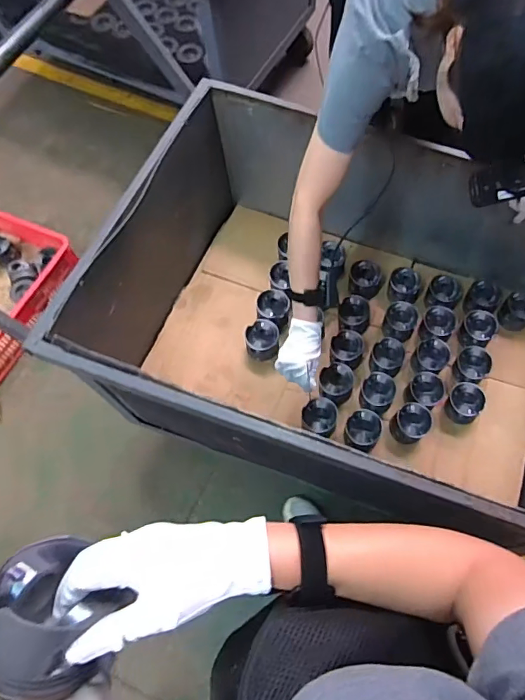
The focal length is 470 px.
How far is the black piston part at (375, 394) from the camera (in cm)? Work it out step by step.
Endpoints: (386, 374), (369, 410)
Real size ≈ 10.2 cm
Size in pixels = √((386 − 369)² + (410 − 374)²) = 40 px
Depth = focal length × real size ÷ size in pixels = 470 × 10.2 ÷ 40 = 119.8 cm
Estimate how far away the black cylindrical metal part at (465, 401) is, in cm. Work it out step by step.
Endpoints: (465, 382), (465, 425)
Real size ≈ 11.0 cm
Size in pixels = 425 − 382 = 43 px
Depth = focal length × real size ÷ size in pixels = 470 × 11.0 ÷ 43 = 120.2 cm
